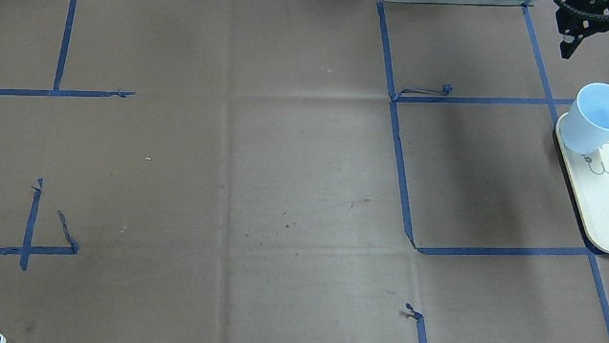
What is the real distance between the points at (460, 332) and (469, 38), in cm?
46.8
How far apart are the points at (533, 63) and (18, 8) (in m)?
0.804
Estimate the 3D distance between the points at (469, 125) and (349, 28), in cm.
24.1
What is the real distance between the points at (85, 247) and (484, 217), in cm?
52.5
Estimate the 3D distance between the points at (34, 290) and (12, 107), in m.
0.274
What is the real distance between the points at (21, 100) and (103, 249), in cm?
26.4
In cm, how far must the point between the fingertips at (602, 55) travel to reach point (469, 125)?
23.0
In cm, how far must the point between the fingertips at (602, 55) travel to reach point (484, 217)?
25.6
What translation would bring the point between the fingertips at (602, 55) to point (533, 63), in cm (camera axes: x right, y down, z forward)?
2.0, -2.5, 26.1
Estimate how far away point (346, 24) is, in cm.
104.8
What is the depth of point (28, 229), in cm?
85.6
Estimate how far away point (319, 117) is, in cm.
95.8
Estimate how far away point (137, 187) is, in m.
0.894
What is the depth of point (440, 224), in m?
0.888
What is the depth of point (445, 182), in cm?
91.8
